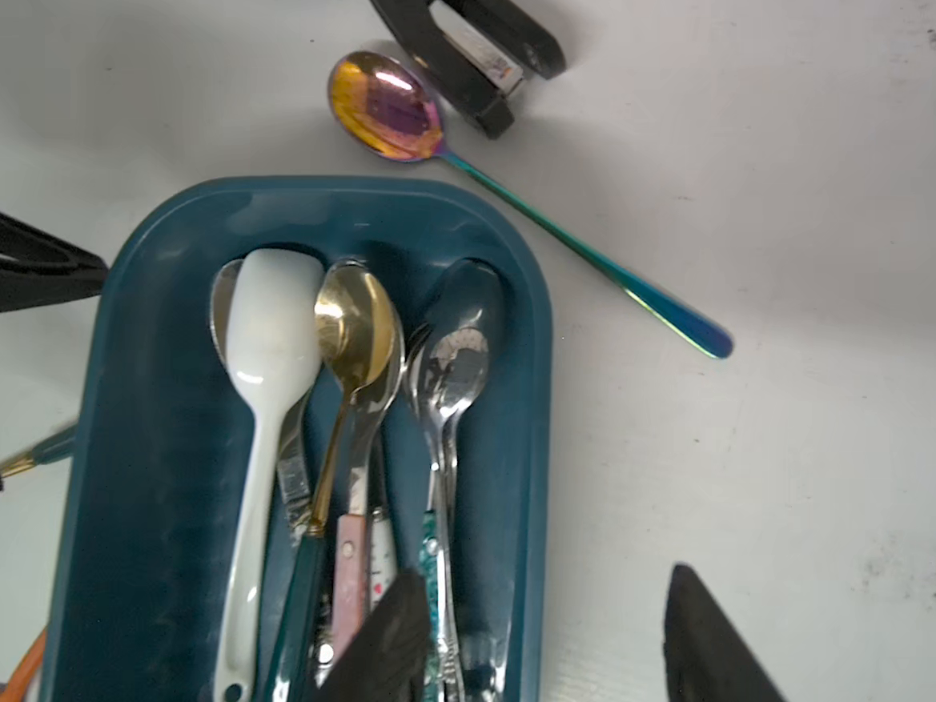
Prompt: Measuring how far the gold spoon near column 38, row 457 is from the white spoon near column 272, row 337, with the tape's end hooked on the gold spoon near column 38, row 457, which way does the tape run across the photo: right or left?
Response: right

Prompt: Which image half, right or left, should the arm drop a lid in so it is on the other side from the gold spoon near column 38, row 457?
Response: right

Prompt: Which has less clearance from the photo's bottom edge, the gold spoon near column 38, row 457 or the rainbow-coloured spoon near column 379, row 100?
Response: the gold spoon

